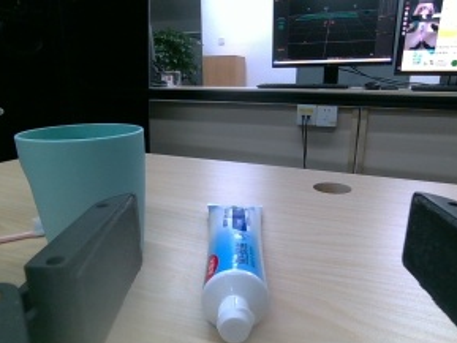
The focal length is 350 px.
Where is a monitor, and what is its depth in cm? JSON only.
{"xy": [332, 33], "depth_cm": 165.3}
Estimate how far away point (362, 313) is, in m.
0.208
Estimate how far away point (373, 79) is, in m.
1.603
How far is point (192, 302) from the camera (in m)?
0.219
